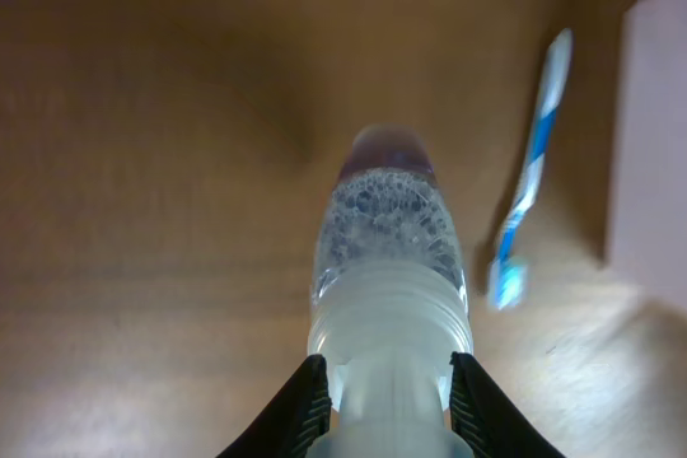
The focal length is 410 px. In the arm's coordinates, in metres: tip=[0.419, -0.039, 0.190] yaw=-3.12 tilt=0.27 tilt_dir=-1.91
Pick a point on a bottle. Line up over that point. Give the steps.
Bottle: pixel (388, 288)
Spot straight below the gripper: (391, 376)
Offset right in the picture ≈ -0.001 m
Offset up in the picture ≈ 0.019 m
Picture right, in the arm's axes = (cos(yaw), sin(yaw)) = (cos(-3.12), sin(-3.12)) = (-1.000, -0.022)
Picture up, in the arm's axes = (-sin(yaw), cos(yaw)) = (0.022, -1.000)
Move = offset right * picture right + offset up * picture up = -0.001 * (-1.000, -0.022) + 0.019 * (0.022, -1.000) = (0.001, -0.019) m
Goal = tip + move = (0.419, -0.039) + (0.001, -0.019) = (0.420, -0.058) m
Length of the move = sqrt(0.001^2 + (-0.019)^2) = 0.019 m
Already lined up (within 0.02 m)? 0.019 < 0.02, so yes
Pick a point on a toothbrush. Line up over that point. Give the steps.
Toothbrush: pixel (510, 267)
Spot straight below the gripper: (391, 376)
Offset right in the picture ≈ 0.103 m
Offset up in the picture ≈ -0.032 m (measured in the arm's xy plane; from this camera angle, the point appears above the landing spot)
Picture right, in the arm's axes = (cos(yaw), sin(yaw)) = (cos(-3.12), sin(-3.12)) = (-1.000, -0.022)
Picture up, in the arm's axes = (-sin(yaw), cos(yaw)) = (0.022, -1.000)
Move = offset right * picture right + offset up * picture up = 0.103 * (-1.000, -0.022) + (-0.032) * (0.022, -1.000) = (-0.104, 0.030) m
Goal = tip + move = (0.419, -0.039) + (-0.104, 0.030) = (0.315, -0.009) m
Length of the move = sqrt((-0.104)^2 + 0.030^2) = 0.108 m
Already lined up (within 0.02 m)? 0.108 >= 0.02, so no
